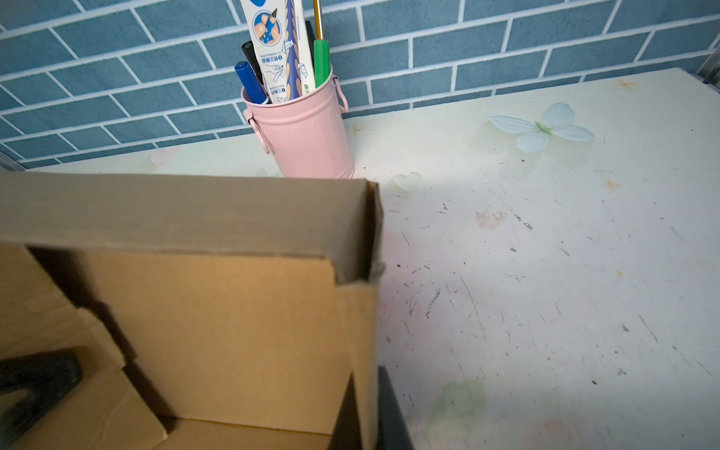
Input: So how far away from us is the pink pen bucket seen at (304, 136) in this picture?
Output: about 25.8 centimetres
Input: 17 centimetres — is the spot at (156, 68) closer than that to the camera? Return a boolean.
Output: false
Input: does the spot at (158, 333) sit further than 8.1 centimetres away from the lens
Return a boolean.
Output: true
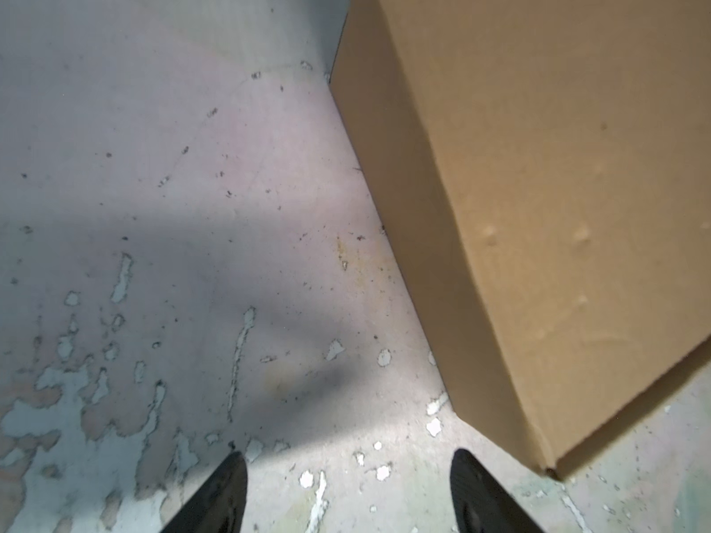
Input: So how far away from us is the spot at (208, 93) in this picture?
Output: about 11.8 centimetres
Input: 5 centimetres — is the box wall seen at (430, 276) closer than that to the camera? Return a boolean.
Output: false
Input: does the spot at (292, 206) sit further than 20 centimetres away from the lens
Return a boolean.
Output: false
